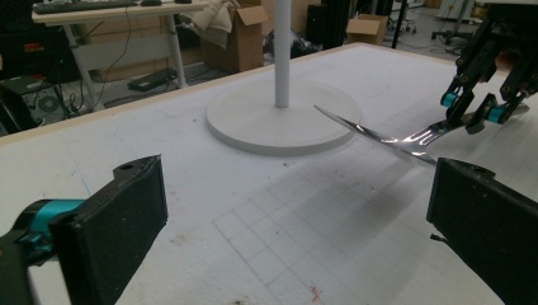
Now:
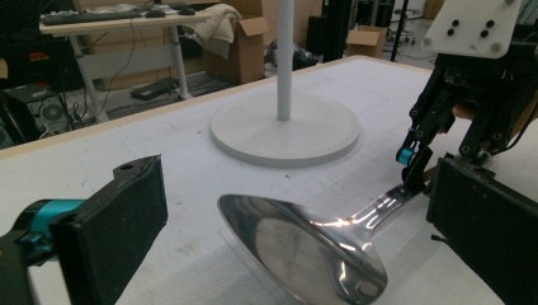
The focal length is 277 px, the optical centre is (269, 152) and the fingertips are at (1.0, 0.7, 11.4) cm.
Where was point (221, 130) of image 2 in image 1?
[217, 118]
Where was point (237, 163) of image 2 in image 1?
[234, 151]
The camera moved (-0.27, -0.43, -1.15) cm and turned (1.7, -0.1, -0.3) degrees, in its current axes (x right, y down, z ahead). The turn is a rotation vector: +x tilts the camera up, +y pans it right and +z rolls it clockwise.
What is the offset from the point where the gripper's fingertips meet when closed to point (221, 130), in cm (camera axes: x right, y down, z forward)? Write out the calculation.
Same point in image 1: (217, 118)
Lens distortion: small
With the camera's turn undone = (217, 118) rotated by (-1.7, 0.1, 0.3) degrees = (218, 126)
Disparity in y = 126 - 130 = -4 px, too small to triangulate
Depth by eye ≈ 36.7 cm
Right of the camera = (x - centre x) * depth / focal length = (221 - 269) * 36.7 / 277 = -6.4 cm
Down from the camera = (y - centre y) * depth / focal length = (130 - 152) * 36.7 / 277 = -2.9 cm
From the fingertips = (right, down, depth) - fingertips = (-6.4, -2.9, 36.7) - (1.0, 0.7, 11.4) = (-7.4, -3.6, 25.3) cm
If I closed now, would that point be between the fingertips? no
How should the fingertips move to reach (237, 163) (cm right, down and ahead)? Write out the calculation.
Same point in image 1: (234, 151)
Lens distortion: small
With the camera's turn undone = (234, 151) rotated by (-1.7, 0.1, 0.3) degrees = (234, 159)
Disparity in y = 159 - 163 = -4 px, too small to triangulate
Depth by eye ≈ 32.3 cm
Right of the camera = (x - centre x) * depth / focal length = (237 - 269) * 32.3 / 277 = -3.7 cm
Down from the camera = (y - centre y) * depth / focal length = (163 - 152) * 32.3 / 277 = 1.3 cm
From the fingertips = (right, down, depth) - fingertips = (-3.7, 1.3, 32.3) - (1.0, 0.7, 11.4) = (-4.7, 0.6, 20.9) cm
If I closed now, would that point be between the fingertips? no
